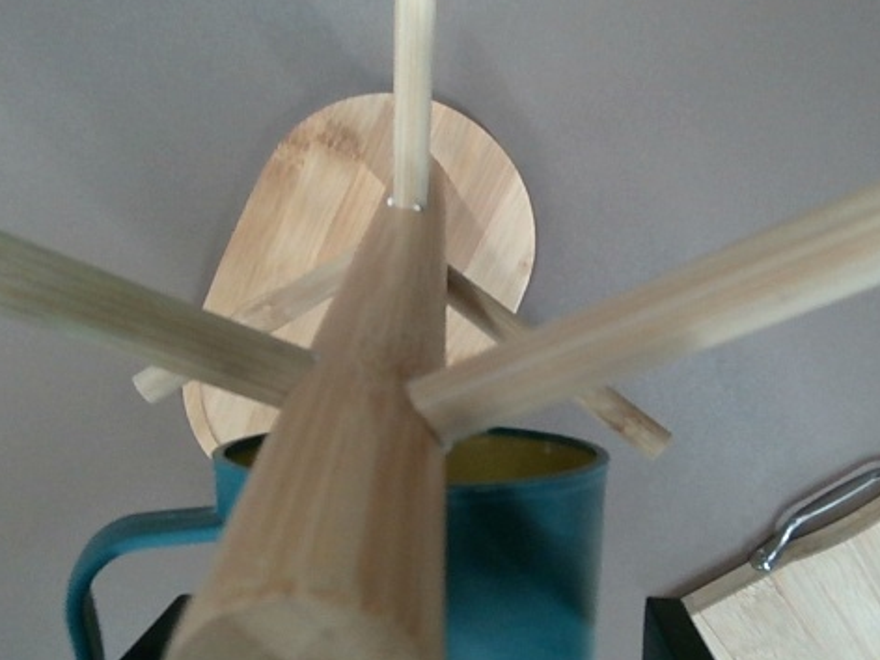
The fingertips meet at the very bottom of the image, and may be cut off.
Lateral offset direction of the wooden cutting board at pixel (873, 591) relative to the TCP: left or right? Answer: right
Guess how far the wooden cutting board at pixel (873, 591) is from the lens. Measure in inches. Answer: 16.3
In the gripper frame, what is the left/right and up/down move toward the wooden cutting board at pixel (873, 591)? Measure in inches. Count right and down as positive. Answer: (9.4, 3.5)
